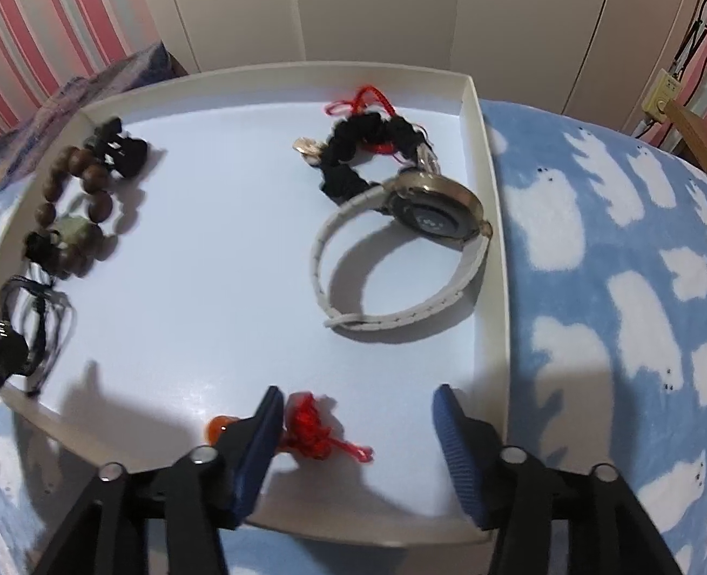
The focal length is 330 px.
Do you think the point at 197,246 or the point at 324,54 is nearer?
the point at 197,246

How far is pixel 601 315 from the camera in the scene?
0.142m

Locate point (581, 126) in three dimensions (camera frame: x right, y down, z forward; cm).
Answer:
(18.8, -13.6, 20.4)

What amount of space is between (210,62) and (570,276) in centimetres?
102.8

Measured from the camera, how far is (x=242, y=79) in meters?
0.193

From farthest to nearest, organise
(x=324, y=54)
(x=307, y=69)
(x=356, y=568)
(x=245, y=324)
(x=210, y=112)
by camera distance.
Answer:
(x=324, y=54)
(x=210, y=112)
(x=307, y=69)
(x=245, y=324)
(x=356, y=568)

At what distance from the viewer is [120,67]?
0.839 meters

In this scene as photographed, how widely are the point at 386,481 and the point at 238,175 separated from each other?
0.591 feet

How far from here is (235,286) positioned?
0.155 meters

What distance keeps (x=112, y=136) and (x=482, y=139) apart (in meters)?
0.231

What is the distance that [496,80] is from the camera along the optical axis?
2.596ft

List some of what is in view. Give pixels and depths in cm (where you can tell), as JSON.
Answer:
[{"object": "white-strapped watch", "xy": [410, 252], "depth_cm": 16.0}, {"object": "red knotted charm", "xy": [313, 430], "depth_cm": 11.5}, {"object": "black scrunchie", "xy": [362, 149]}, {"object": "blue blanket", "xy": [626, 273], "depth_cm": 15.0}]

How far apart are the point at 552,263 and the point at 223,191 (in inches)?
7.48

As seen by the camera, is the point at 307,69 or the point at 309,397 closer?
the point at 309,397

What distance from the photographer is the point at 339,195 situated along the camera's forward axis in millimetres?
167

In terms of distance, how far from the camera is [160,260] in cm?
16.4

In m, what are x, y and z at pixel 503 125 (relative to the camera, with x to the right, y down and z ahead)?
(0.107, -0.118, 0.201)

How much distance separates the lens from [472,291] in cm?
14.8
